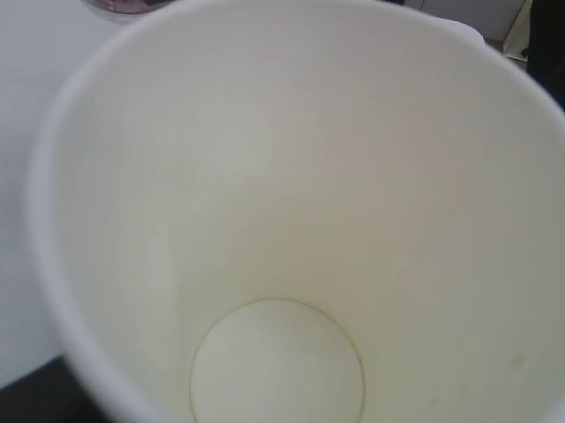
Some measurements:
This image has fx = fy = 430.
Prompt: How far away from the viewer does the point at x=13, y=115 sit? (in cm)
Response: 27.4

Prompt: How far into the scene is the point at x=522, y=28, counting from the camera? (in cm)
Response: 180.7

Prompt: Estimate how far from the lens the point at x=12, y=144 is. (in cm)
Response: 25.8

Prompt: The point at x=13, y=115 and the point at x=37, y=100: distance? (in cm)
Response: 2.2

Prompt: Guess how far the point at x=1, y=126 is from the lens. (in cm)
Response: 26.5

Prompt: Determine whether the point at x=37, y=100 is positioned at a distance of less than 52 centimeters from the camera. Return a boolean.
Response: True

Prompt: What is the true 3D distance from the point at x=522, y=28 to the point at x=12, y=144? (in cm)
Response: 204.0

Prompt: The point at x=48, y=40 — depth? (in cm)
Response: 33.8

